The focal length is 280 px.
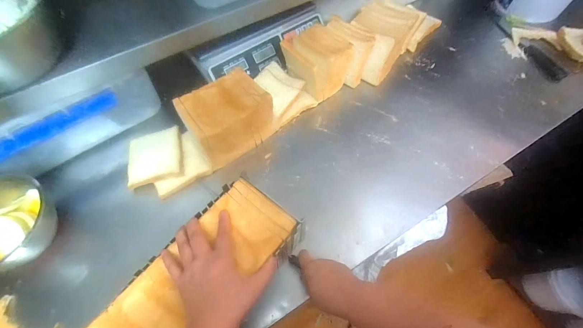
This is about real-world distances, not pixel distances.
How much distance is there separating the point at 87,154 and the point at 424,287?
4.648 ft

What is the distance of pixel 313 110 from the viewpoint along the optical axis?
67.1 centimetres

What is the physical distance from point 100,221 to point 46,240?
8.8cm

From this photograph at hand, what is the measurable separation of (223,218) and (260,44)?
0.451 m

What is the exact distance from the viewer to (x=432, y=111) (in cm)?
66.6

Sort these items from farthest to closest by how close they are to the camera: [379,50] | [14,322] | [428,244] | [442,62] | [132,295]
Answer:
[428,244]
[442,62]
[379,50]
[14,322]
[132,295]

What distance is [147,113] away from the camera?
0.667m

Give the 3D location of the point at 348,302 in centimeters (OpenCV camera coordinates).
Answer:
(7.7, 18.5, 37.5)

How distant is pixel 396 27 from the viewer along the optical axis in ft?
2.123

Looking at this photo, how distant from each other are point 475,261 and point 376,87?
1063 mm

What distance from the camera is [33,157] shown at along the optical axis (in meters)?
0.538

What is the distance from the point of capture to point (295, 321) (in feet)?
3.745

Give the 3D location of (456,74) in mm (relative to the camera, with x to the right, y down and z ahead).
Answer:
(424, -229, 719)

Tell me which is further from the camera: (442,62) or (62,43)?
(442,62)

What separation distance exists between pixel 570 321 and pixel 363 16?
1332 mm

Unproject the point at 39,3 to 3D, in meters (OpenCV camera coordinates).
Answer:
(-0.382, -0.243, 0.425)

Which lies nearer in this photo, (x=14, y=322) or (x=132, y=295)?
(x=132, y=295)

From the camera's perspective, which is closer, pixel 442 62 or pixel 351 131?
pixel 351 131

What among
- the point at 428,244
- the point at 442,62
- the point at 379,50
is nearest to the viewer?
the point at 379,50

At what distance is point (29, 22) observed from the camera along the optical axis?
421 mm

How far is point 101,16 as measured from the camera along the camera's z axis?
516 millimetres

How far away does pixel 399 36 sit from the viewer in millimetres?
636

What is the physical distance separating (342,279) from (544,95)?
0.659m
